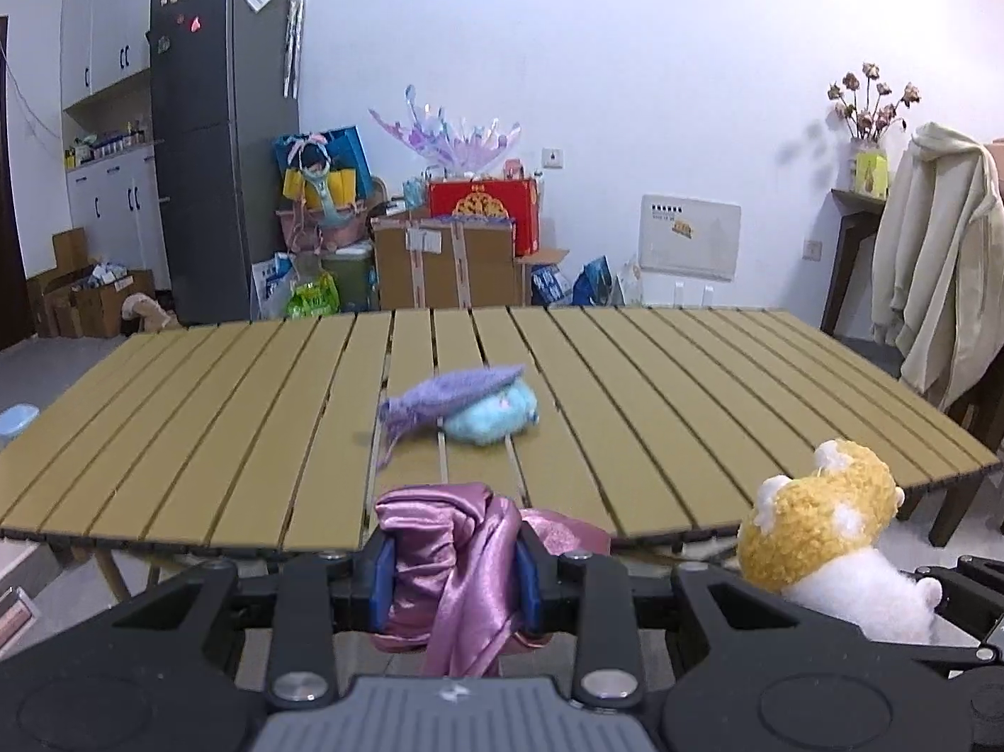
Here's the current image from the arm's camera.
Need the closer of the purple pouch at column 453, row 391 and the fridge at column 221, row 110 to the camera. the purple pouch
What would you say the width of the light blue plush at column 509, row 410 is? 39 mm
Please determine how far apart the fridge at column 221, row 110 and the pink satin scrunchie at column 458, row 589 are. 2361 mm
Please tell me the depth of the plush toy at column 808, row 537 as seen from the camera. 176 mm
How much distance separates the camera from the pink satin scrunchie at column 458, row 589? 130 mm
longest dimension the light blue plush at column 509, row 410 81 mm
